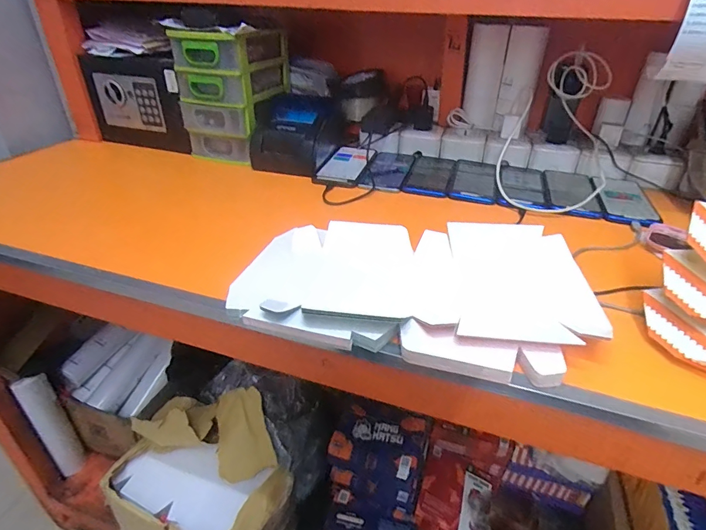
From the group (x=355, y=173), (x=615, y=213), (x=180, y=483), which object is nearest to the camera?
(x=615, y=213)

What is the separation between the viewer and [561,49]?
749mm

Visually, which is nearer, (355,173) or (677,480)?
(677,480)

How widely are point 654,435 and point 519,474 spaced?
72.4 cm

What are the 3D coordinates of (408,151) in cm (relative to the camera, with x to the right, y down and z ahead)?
(11.2, -22.9, 82.5)

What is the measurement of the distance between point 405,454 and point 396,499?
12.6 centimetres

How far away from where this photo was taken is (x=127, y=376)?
1.027 m

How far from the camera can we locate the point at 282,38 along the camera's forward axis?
0.817 m

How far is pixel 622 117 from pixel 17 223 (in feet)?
4.258

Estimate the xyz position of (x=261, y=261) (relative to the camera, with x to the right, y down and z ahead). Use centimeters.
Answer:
(-10.6, -0.5, 48.8)

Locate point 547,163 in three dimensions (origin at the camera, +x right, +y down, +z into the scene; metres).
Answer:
(0.356, -0.187, 0.746)

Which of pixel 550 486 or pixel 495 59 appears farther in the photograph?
pixel 550 486

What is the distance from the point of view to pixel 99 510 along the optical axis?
1.036 metres

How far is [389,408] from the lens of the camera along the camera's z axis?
0.903 metres

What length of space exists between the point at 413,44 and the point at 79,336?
1.027m

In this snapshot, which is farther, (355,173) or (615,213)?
(355,173)

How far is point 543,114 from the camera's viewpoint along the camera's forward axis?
2.739 feet

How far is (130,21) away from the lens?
840 millimetres

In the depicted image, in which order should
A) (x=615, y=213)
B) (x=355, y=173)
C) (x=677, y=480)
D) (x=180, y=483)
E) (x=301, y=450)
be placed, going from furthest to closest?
(x=301, y=450)
(x=180, y=483)
(x=355, y=173)
(x=615, y=213)
(x=677, y=480)

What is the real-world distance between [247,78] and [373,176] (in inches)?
11.13

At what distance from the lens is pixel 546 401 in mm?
354

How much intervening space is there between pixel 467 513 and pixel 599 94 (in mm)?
900

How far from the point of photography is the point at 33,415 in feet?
3.099
